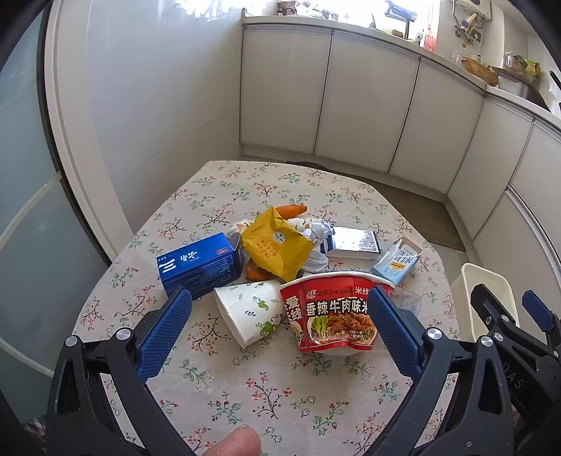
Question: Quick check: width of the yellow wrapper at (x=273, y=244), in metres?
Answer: 0.07 m.

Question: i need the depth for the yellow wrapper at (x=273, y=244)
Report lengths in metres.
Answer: 0.30 m.

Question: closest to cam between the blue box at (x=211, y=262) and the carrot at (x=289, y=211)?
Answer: The blue box.

